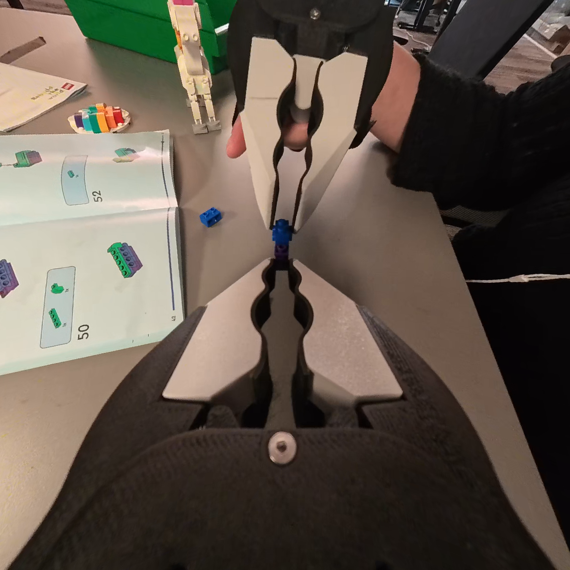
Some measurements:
farther of the open instruction booklet seen at (93, 246) and the spot at pixel (511, 86) = spot at pixel (511, 86)
distant one of the spot at pixel (416, 321), the grey tabletop seen at (355, 246) = grey tabletop seen at (355, 246)
Euclidean the loose blue brick seen at (211, 216)–the grey tabletop seen at (355, 246) (millimeters) = 131
